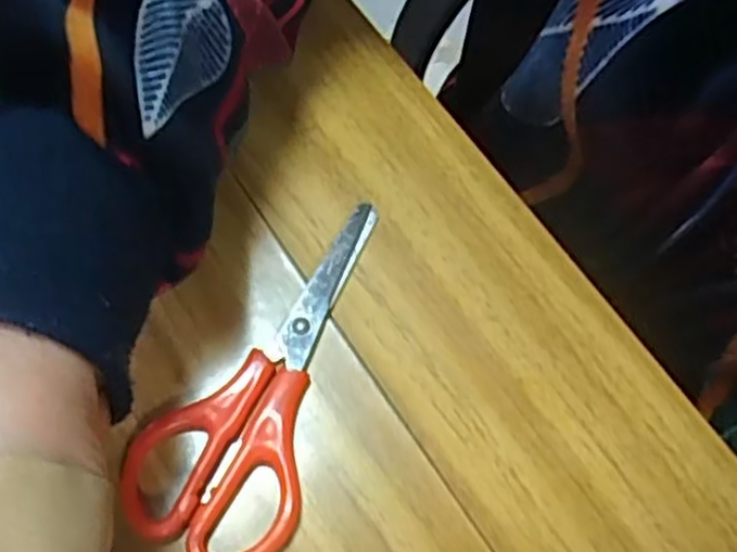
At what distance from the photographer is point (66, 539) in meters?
0.16

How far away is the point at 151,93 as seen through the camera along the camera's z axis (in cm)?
19.4

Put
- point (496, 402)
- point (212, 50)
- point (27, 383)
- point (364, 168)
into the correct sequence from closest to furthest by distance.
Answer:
point (27, 383) < point (212, 50) < point (496, 402) < point (364, 168)

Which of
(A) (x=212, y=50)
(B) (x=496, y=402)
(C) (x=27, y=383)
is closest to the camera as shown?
(C) (x=27, y=383)

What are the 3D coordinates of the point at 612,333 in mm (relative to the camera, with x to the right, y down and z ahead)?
(76, 18, 270)

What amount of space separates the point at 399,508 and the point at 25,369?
12.0 centimetres

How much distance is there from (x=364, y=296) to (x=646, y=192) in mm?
89

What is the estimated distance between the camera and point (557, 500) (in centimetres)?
24.8

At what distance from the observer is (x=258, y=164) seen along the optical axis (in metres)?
0.29

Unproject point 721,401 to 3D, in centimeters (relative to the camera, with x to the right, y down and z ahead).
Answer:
(11.5, 4.2, 28.7)

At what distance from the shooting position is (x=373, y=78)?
30.7 cm

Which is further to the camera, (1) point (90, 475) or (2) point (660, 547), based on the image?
(2) point (660, 547)

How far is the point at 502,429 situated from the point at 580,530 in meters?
0.04

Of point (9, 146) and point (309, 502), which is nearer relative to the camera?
point (9, 146)

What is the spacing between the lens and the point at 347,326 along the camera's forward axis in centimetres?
26.6

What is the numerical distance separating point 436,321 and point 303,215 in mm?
57

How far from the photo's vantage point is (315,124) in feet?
0.98

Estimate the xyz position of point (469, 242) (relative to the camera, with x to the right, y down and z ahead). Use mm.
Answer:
(33, -11, 281)

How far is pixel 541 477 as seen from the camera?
0.820 ft

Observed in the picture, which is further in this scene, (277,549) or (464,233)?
(464,233)

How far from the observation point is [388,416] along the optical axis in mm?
254

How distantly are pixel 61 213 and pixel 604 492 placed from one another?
0.560ft

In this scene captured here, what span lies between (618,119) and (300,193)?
10.3 cm
